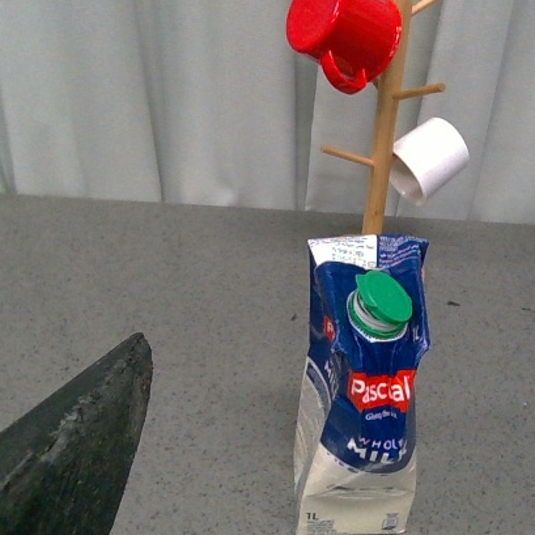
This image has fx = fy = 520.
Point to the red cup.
[344, 25]
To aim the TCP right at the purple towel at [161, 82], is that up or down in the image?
Not in this picture
